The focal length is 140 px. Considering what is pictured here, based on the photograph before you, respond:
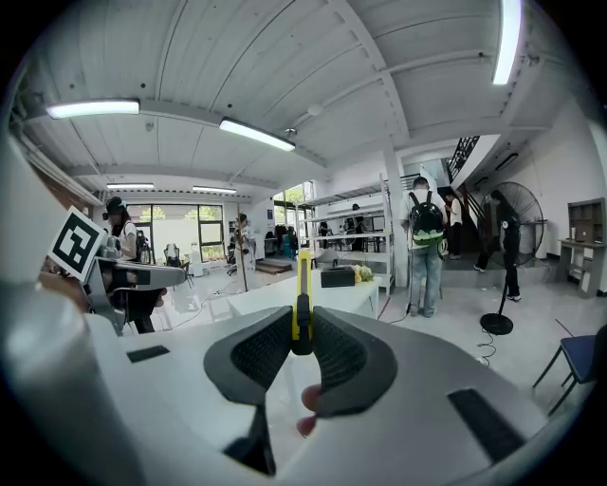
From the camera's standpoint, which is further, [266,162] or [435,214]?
[266,162]

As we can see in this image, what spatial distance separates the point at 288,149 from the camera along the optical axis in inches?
84.44

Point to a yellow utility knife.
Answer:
(301,304)

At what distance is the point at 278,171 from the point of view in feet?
12.20

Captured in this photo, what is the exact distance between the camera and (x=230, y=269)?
4460 mm

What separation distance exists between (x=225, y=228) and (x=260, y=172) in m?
2.69

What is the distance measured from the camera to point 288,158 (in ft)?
10.17

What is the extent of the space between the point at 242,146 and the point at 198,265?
13.356 ft

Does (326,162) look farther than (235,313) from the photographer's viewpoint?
Yes

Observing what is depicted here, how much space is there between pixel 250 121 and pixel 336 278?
2.43m

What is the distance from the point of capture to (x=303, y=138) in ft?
7.68

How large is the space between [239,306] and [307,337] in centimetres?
70.3

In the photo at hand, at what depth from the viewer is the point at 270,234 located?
20.245 feet

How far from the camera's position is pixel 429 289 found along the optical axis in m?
1.31

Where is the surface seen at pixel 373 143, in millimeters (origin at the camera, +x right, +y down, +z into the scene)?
(1389, -1922, 2415)

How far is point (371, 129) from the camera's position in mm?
2080

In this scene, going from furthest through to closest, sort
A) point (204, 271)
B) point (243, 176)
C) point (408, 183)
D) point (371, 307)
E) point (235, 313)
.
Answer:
point (408, 183) → point (204, 271) → point (243, 176) → point (371, 307) → point (235, 313)

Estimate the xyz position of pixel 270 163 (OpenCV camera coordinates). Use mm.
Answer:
(-815, -1847, 3227)
